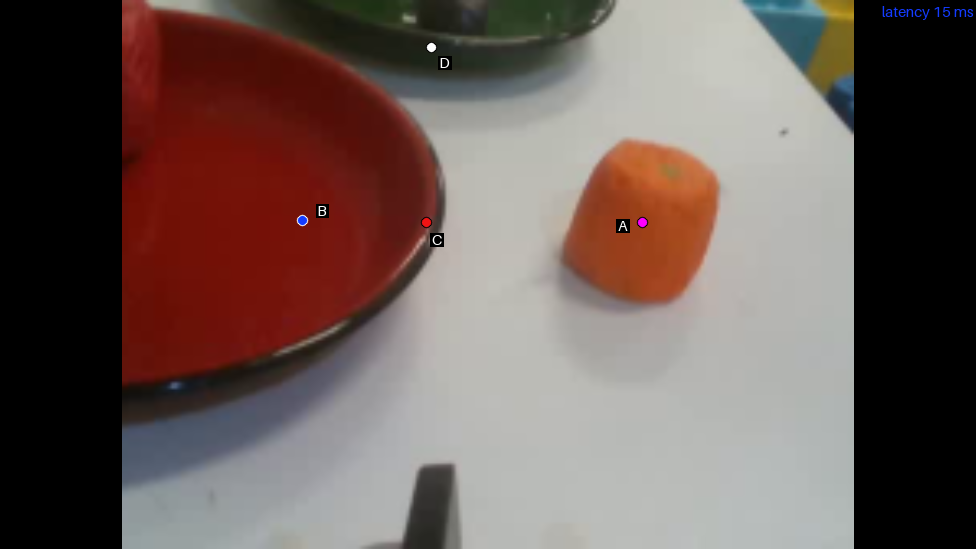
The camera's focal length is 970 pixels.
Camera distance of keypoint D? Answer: Close to 50.0 cm.
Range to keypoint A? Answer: 38.7 cm.
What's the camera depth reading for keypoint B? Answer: Roughly 39.9 cm from the viewpoint.
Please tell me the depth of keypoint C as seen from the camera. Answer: The depth is 36.1 cm.
